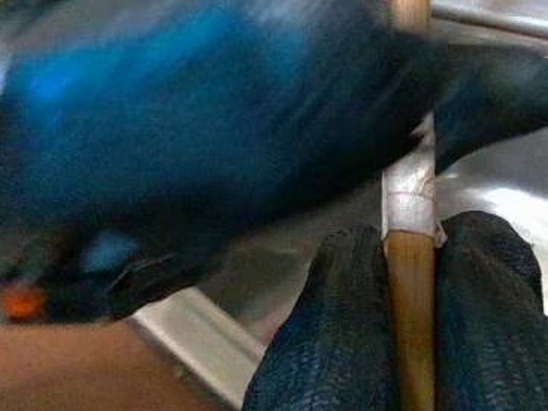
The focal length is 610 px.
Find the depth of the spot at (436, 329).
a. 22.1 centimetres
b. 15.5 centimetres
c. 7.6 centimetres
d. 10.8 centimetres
c. 7.6 centimetres
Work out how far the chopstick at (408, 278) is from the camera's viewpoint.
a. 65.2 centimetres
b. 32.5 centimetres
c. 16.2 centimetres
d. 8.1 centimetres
d. 8.1 centimetres
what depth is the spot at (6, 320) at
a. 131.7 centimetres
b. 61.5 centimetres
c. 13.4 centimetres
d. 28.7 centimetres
c. 13.4 centimetres
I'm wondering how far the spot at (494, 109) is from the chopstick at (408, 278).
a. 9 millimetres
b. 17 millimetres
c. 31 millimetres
c. 31 millimetres
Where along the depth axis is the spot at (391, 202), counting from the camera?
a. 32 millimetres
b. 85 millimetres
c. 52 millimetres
b. 85 millimetres
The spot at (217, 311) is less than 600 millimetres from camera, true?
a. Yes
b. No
a. Yes
